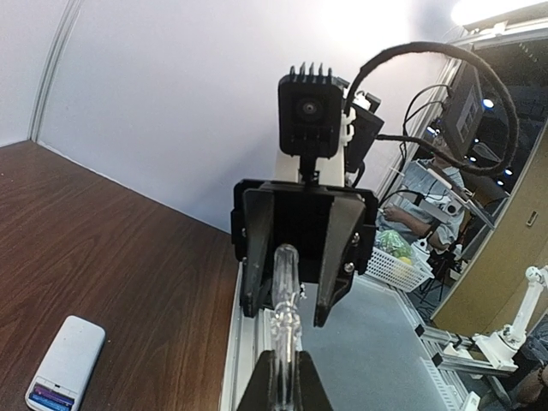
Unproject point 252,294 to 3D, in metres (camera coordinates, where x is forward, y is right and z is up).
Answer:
(0.128, -0.013, -0.037)

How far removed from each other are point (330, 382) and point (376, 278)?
536 mm

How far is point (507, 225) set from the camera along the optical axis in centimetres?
225.9

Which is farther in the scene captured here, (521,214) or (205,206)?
(521,214)

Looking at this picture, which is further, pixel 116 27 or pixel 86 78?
pixel 86 78

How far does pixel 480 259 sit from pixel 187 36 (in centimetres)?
307.3

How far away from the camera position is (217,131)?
0.682 metres

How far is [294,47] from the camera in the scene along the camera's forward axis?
618 mm

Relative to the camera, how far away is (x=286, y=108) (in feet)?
0.508

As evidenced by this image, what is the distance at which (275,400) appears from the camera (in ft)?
0.233

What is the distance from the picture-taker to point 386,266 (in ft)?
2.851

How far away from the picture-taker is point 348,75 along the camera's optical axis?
0.638m

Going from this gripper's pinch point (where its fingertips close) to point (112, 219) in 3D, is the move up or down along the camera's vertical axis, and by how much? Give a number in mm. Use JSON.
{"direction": "up", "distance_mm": 41}

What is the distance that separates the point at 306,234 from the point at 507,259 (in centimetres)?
287.7

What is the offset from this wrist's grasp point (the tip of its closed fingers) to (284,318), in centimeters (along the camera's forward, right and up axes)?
(1.5, 0.0, 1.2)

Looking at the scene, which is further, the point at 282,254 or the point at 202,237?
the point at 202,237

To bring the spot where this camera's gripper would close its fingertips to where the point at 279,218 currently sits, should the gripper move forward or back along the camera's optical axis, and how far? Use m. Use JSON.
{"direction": "forward", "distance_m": 0.099}

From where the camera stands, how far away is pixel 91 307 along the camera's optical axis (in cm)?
32.0

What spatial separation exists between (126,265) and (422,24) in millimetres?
879

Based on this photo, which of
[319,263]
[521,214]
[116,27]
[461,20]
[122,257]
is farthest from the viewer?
[521,214]

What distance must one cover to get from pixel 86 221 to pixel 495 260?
306.7 cm

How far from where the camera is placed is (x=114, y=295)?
14.25 inches

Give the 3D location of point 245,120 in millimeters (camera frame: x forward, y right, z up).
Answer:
(677, -88, 229)

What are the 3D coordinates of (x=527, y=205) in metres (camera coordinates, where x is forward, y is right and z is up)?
(2.077, 2.374, 0.085)

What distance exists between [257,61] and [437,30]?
495 mm

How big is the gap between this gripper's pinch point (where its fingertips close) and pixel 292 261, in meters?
0.055

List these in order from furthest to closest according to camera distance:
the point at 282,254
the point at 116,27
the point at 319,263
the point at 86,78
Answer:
the point at 86,78
the point at 116,27
the point at 319,263
the point at 282,254
